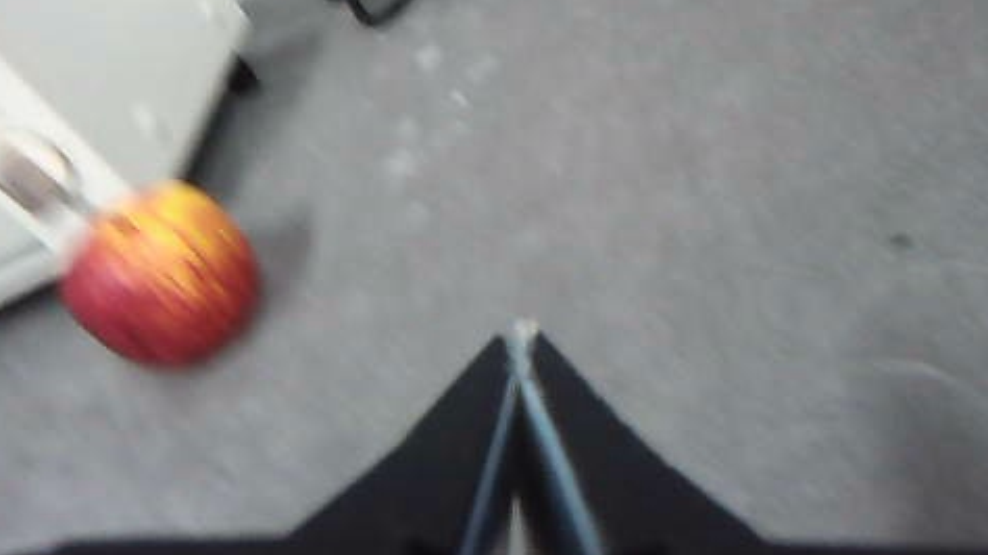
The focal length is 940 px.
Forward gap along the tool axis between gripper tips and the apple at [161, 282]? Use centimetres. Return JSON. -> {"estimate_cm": 22.1}
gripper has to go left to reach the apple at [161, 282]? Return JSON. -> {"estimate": true}
